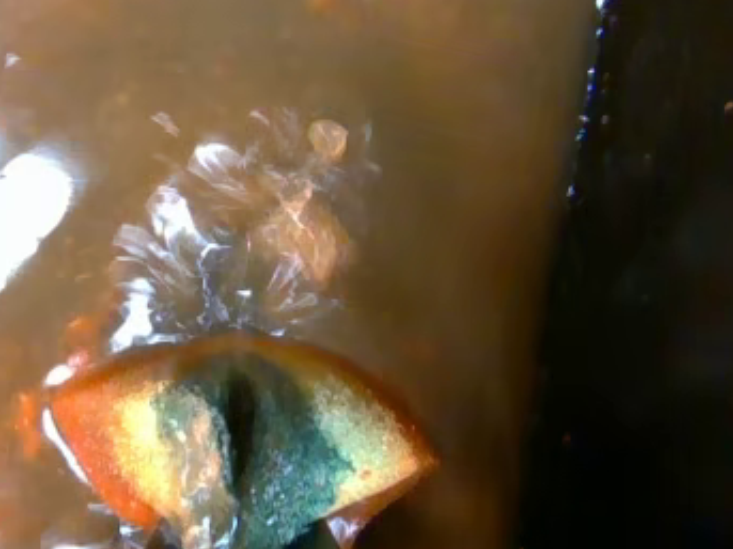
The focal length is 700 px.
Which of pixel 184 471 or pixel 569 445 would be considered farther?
pixel 569 445

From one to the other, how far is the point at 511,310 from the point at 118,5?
7.2cm

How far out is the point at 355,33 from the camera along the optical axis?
101 millimetres

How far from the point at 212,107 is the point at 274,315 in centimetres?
3.0

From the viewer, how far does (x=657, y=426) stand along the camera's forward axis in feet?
0.296

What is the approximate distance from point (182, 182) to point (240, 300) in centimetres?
1.8

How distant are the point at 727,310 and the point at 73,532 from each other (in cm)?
8.9

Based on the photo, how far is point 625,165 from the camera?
0.328ft

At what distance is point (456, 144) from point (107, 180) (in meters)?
0.050

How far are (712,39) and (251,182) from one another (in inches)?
2.27

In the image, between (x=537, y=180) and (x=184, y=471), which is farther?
(x=537, y=180)

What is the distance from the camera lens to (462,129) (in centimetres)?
10.3

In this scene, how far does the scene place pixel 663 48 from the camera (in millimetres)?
96

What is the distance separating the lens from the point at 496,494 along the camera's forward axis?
11.3cm

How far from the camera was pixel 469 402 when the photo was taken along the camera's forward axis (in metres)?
0.110

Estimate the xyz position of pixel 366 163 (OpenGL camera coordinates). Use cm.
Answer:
(0.0, 1.6, -10.0)

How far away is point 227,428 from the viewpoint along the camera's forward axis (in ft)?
0.265

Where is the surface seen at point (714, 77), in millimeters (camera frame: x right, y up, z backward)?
(39, 22, -87)

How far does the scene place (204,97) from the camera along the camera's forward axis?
9.5 centimetres

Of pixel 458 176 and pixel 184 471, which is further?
pixel 458 176

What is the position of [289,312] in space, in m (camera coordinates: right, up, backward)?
(-0.011, -0.005, -0.098)
